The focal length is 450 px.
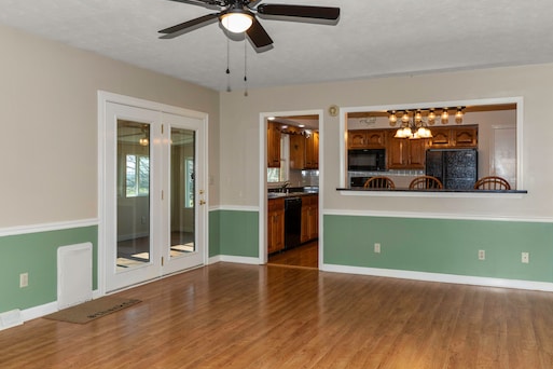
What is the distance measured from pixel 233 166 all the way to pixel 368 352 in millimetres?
3794

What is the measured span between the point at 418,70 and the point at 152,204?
11.3 feet

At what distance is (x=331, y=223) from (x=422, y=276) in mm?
1284

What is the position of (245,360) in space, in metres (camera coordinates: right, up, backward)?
(-0.21, -1.20, -3.11)

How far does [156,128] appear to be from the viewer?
17.4ft

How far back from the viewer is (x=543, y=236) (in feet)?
15.8

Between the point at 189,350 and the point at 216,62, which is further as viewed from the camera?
the point at 216,62

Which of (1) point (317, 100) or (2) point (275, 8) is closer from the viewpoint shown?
(2) point (275, 8)

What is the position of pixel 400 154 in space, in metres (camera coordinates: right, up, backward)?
(2.48, 0.60, -8.93)

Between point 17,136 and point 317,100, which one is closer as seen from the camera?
point 17,136

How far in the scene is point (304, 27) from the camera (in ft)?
12.0

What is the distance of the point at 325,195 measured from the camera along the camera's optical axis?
5915mm

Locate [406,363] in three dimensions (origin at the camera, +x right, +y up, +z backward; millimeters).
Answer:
(882, -1203, -3055)

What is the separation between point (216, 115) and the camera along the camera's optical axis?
21.2ft

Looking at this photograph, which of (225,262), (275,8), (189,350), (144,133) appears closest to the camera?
(275,8)

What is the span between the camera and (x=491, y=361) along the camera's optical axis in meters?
3.07

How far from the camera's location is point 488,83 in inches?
197

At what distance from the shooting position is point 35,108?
13.0 ft

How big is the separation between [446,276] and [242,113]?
346 centimetres

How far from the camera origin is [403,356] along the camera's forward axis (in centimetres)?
316

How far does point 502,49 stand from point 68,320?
4651mm

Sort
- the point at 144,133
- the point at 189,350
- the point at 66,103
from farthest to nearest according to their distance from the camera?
the point at 144,133 > the point at 66,103 > the point at 189,350

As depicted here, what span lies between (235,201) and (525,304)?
12.5 feet
